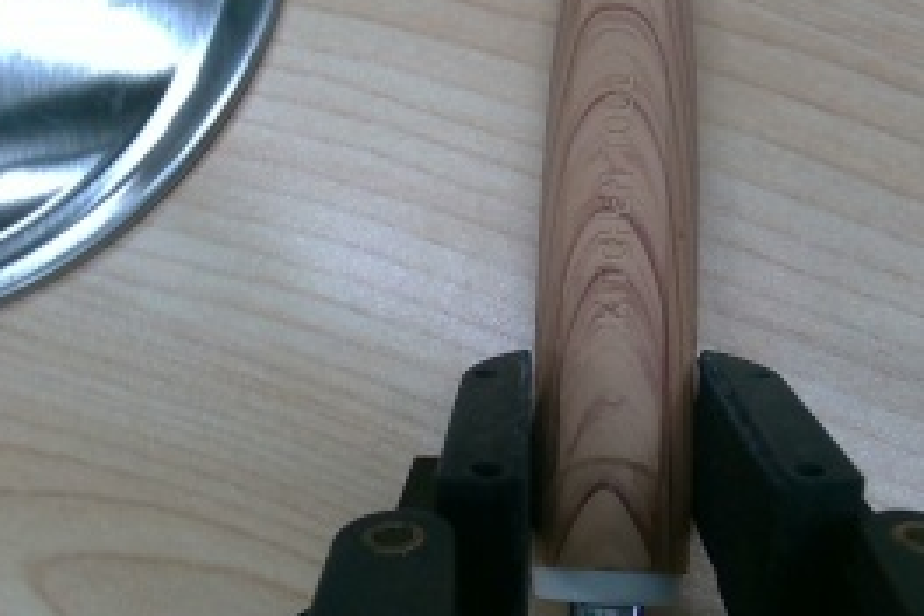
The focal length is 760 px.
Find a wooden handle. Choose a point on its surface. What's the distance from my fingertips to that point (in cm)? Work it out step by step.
Where the fingertips would meet: pixel (611, 425), depth ≈ 11.2 cm
Wooden handle: pixel (617, 264), depth ≈ 9.5 cm
Forward = object depth - fingertip depth = 9.5 - 11.2 = -1.7 cm
Right of the fingertips ≈ 0.0 cm
Down from the fingertips ≈ -2.1 cm
Distance = √(forward² + right² + down²) = √((-1.7)² + 0.0² + (-2.1)²) = 2.7 cm
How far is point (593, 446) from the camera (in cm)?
9.2
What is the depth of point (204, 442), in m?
0.121
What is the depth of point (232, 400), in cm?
12.2
